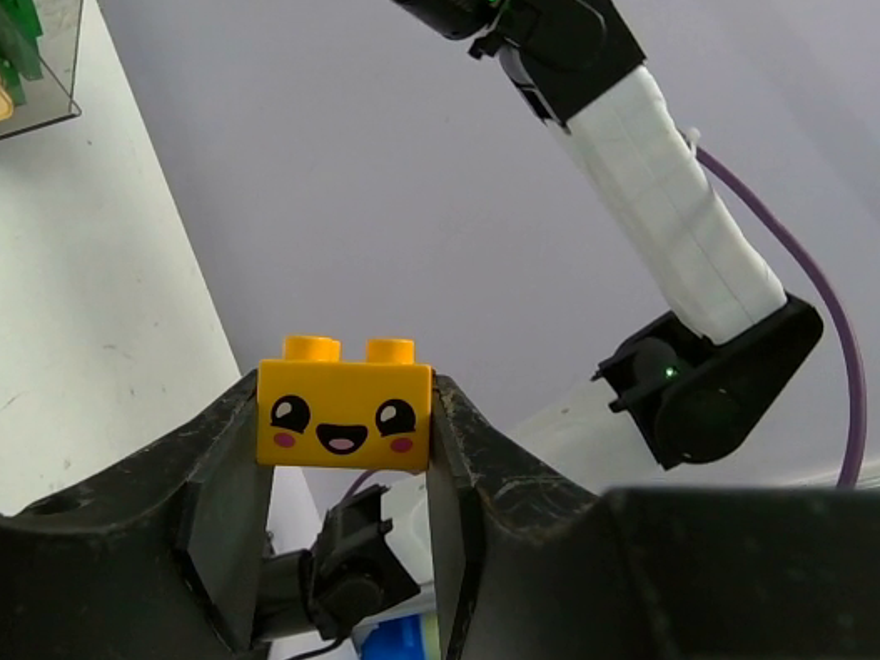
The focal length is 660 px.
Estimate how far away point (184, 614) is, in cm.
7.6
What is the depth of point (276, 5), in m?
0.652
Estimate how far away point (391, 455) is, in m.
0.123
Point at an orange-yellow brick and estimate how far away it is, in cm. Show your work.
Pixel: (344, 403)
Opposite edges: (257, 400), (429, 405)
Span in the image = √((429 - 257)² + (405 - 400)²) = 172 px
True span ≈ 3.2 cm
Distance from the camera = focal length · true span / span in the image = 660 · 3.2 / 172 = 12.3 cm
